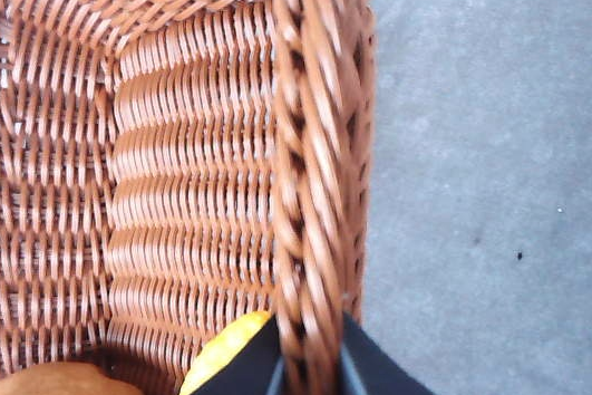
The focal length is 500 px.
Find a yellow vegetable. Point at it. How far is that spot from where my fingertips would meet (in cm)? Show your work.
Where the fingertips would meet: at (316, 317), depth ≈ 13.4 cm
Yellow vegetable: at (224, 347), depth ≈ 17.0 cm
Forward = object depth - fingertip depth = 17.0 - 13.4 = 3.6 cm
Right of the fingertips ≈ -3.1 cm
Down from the fingertips ≈ 1.7 cm
Distance = √(forward² + right² + down²) = √(3.6² + (-3.1)² + 1.7²) = 5.0 cm
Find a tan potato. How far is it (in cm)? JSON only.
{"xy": [38, 389], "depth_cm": 21.2}
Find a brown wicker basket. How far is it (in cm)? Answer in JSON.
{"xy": [163, 111], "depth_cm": 23.0}
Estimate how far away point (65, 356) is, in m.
0.240
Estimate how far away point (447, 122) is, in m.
0.316
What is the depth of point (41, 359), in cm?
23.4
